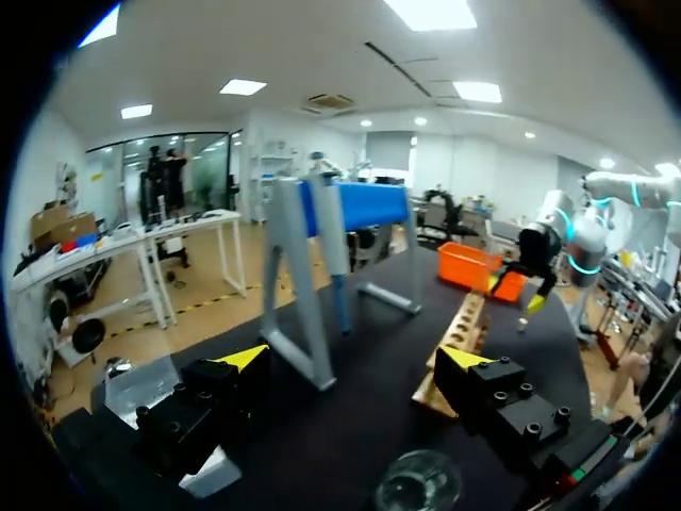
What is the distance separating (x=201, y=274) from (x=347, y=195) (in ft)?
8.344

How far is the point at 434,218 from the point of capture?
3763mm

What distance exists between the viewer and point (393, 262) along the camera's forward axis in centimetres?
77.2

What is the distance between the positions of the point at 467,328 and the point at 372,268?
422 mm

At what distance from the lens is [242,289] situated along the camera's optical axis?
1.846 metres

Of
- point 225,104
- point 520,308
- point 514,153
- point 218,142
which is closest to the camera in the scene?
point 520,308

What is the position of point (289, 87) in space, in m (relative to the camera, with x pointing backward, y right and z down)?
(-2.742, -1.021, -2.938)

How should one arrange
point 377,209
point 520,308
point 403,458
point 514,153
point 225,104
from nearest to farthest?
point 403,458 < point 377,209 < point 520,308 < point 225,104 < point 514,153

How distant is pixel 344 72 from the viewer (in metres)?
2.272

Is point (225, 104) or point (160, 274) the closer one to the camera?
point (160, 274)

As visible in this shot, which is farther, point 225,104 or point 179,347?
point 225,104

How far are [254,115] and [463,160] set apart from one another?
186.73 inches

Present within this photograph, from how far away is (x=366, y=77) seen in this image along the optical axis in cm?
237.2

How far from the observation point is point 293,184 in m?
0.229

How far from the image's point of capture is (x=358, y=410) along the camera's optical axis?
25.8 cm

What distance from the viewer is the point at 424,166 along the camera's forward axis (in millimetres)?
5110

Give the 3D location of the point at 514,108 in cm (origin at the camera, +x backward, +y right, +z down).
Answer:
(-214.3, 251.2, -246.1)

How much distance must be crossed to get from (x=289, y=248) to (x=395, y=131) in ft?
20.711

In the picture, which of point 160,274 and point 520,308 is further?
point 160,274

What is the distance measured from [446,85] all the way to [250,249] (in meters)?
3.718

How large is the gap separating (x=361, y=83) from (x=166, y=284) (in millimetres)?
3775

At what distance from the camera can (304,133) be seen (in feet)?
15.068

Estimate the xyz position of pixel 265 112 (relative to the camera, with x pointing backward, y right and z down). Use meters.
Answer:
(-3.732, -1.847, -3.294)
